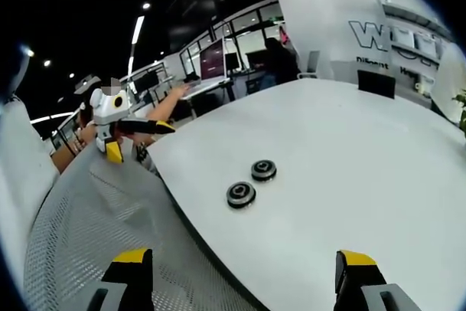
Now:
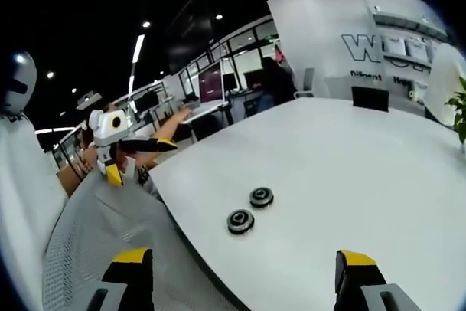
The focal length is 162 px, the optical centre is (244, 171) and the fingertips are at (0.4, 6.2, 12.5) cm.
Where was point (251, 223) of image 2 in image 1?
[253, 197]
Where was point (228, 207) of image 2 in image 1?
[228, 181]
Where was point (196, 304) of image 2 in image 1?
[192, 284]
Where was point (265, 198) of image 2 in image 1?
[268, 171]
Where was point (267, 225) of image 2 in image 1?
[269, 200]
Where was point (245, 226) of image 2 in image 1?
[246, 199]
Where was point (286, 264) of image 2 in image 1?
[289, 242]
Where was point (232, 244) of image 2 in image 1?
[232, 219]
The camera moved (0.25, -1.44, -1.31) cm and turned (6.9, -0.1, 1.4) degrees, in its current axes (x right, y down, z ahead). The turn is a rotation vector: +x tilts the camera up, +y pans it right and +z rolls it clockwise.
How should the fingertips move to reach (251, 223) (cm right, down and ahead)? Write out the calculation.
In image 1: (253, 197)
Lens distortion: small
Corrected for the turn = (253, 197) rotated by (-6.9, 0.1, -1.4) degrees = (254, 217)
Parallax in y = 217 - 223 = -6 px, too small to triangulate
Estimated depth ≈ 24.3 cm
Right of the camera ≈ 1.1 cm
Down from the camera ≈ 8.1 cm
From the fingertips = (right, down, depth) - fingertips = (1.1, 8.1, 24.3) - (0.4, 6.2, 12.5) = (0.7, 1.9, 11.8) cm
If I closed now, would that point be between the fingertips? no
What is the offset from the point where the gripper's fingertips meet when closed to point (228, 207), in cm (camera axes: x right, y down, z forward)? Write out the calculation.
In image 1: (228, 181)
Lens distortion: small
Corrected for the turn = (228, 181) rotated by (-6.9, 0.1, -1.4) degrees = (229, 201)
Parallax in y = 201 - 207 = -6 px, too small to triangulate
Estimated depth ≈ 30.2 cm
Right of the camera ≈ -3.1 cm
Down from the camera ≈ 6.9 cm
From the fingertips = (right, down, depth) - fingertips = (-3.1, 6.9, 30.2) - (0.4, 6.2, 12.5) = (-3.5, 0.7, 17.7) cm
If I closed now, would that point be between the fingertips? no
